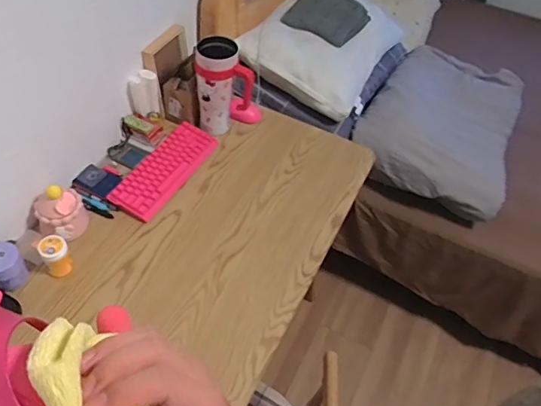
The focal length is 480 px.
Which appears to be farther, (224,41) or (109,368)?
(224,41)

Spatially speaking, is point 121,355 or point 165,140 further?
point 165,140

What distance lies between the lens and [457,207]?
137.6 centimetres

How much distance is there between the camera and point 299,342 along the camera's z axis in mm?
1644

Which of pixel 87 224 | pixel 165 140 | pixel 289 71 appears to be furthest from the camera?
pixel 289 71

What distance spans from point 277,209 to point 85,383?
0.85m

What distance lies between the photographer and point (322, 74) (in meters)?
1.33

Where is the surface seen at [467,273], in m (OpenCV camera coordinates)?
(0.573, 0.209, 1.462)

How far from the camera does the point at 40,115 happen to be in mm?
1019

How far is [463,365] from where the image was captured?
1.64 m

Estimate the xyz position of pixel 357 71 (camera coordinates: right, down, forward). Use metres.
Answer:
(0.246, -0.373, 1.404)

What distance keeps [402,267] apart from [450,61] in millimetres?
661

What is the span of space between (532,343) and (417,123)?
769 mm

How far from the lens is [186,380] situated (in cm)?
27.9

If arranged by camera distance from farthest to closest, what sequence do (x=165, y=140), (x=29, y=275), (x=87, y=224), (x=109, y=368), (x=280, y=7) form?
(x=280, y=7), (x=165, y=140), (x=87, y=224), (x=29, y=275), (x=109, y=368)

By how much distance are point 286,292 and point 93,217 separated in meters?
0.45

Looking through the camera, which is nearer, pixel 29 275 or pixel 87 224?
pixel 29 275

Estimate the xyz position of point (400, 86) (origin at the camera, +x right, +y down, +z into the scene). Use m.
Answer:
(0.381, -0.344, 1.467)

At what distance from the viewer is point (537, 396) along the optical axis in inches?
14.90

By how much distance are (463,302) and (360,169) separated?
0.64 metres

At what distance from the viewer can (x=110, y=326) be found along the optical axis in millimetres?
347

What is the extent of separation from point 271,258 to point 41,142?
0.58 m

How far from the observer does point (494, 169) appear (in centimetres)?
150.5
